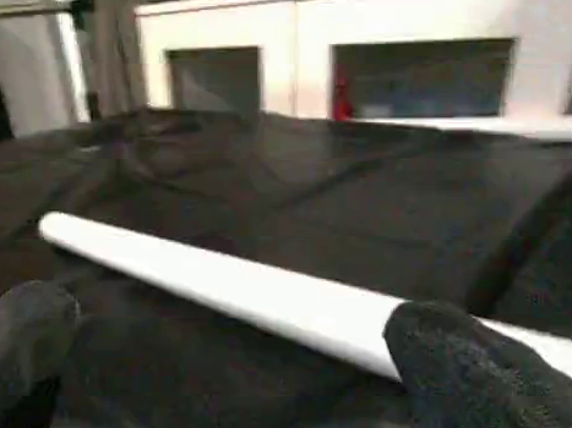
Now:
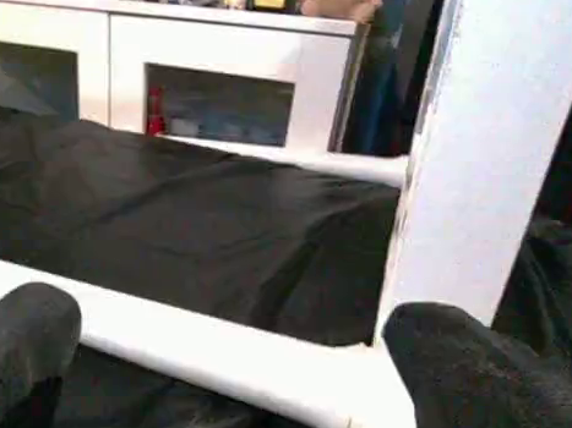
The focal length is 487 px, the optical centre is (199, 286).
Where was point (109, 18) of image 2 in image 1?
[296, 5]
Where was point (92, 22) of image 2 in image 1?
[278, 13]
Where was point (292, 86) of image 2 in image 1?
[509, 43]
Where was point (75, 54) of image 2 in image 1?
[259, 49]
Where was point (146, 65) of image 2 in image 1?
[332, 47]
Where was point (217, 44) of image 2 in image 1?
[414, 10]
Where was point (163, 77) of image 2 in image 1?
[352, 58]
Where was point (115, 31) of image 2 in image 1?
[302, 17]
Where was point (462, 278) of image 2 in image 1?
out of view
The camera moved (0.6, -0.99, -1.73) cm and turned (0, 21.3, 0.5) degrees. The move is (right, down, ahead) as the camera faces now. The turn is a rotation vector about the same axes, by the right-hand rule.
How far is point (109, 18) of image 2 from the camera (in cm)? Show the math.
In image 1: (296, 5)
Lens distortion: too large to triangulate
Depth by eye: about 74.8 cm
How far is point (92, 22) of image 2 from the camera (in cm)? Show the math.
In image 1: (278, 13)
Lens distortion: too large to triangulate
Depth by eye: about 76.3 cm
